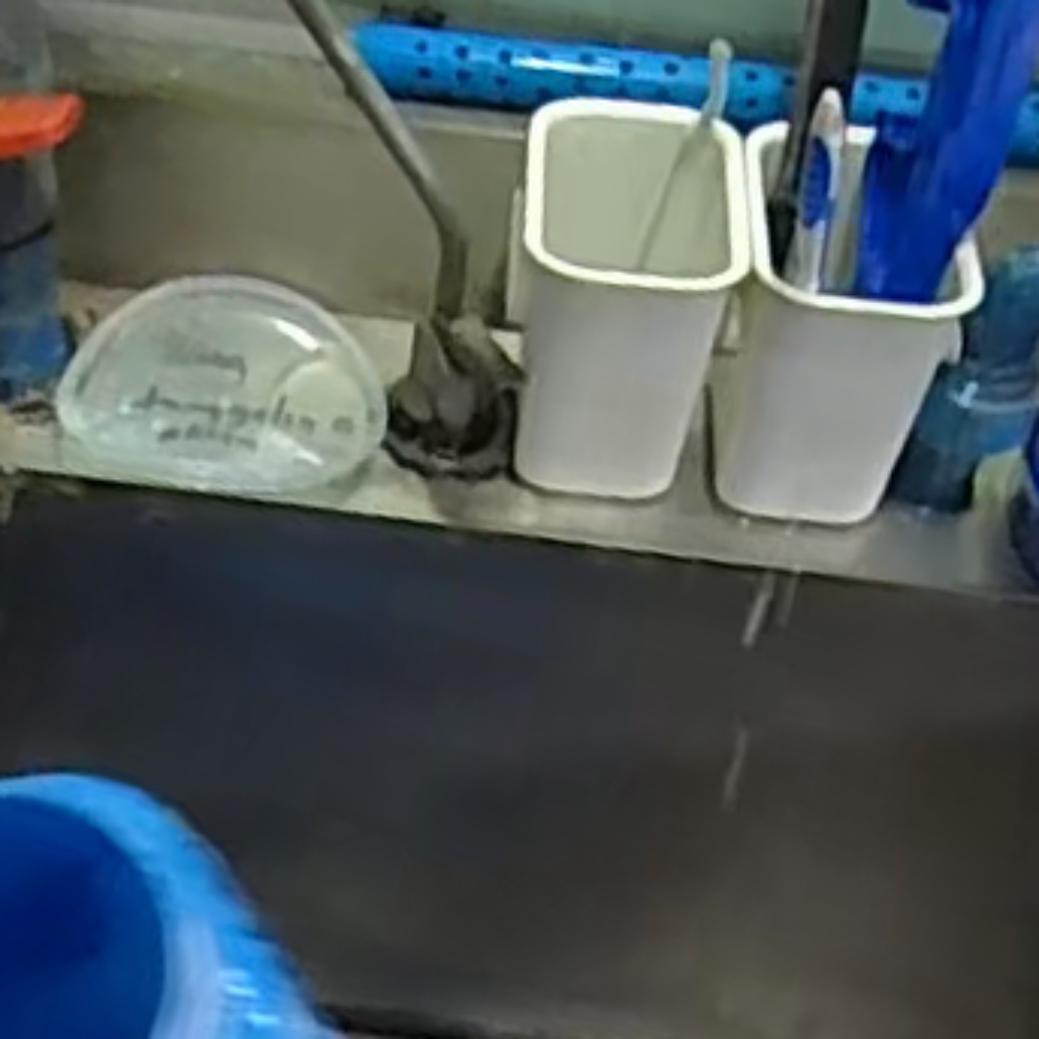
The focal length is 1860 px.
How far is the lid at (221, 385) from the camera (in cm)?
67.7
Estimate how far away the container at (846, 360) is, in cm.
64.1
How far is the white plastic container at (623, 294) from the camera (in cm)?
64.1
